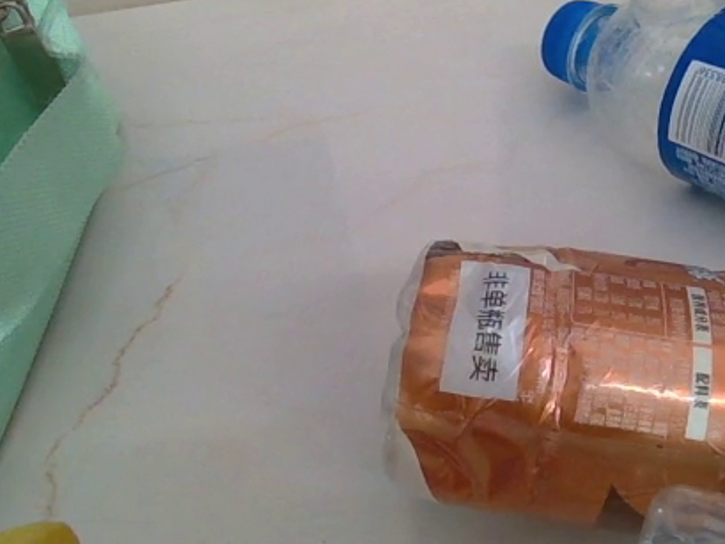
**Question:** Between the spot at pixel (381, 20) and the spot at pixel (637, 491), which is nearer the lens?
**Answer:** The spot at pixel (637, 491)

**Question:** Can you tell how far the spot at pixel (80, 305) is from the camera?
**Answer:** Roughly 235 mm

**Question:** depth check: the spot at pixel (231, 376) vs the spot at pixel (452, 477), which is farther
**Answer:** The spot at pixel (231, 376)

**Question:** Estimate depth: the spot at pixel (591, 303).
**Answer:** Roughly 126 mm

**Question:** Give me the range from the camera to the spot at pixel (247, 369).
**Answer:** Roughly 206 mm

